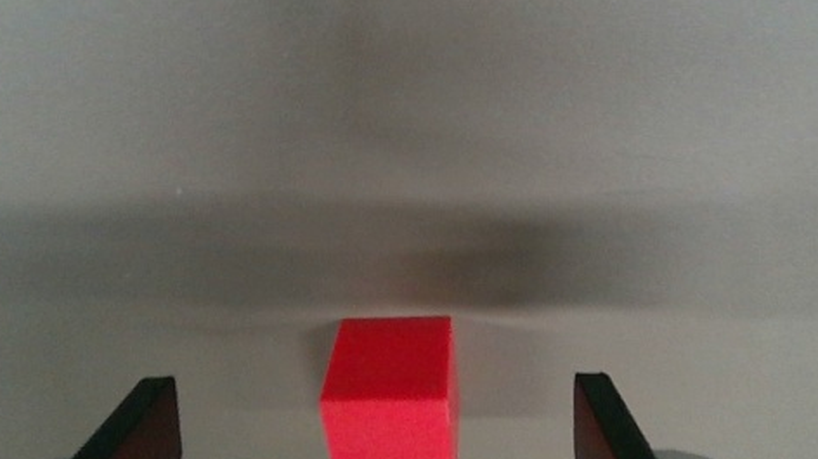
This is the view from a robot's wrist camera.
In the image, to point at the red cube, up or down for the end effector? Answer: down
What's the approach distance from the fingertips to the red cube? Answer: 0.7 inches
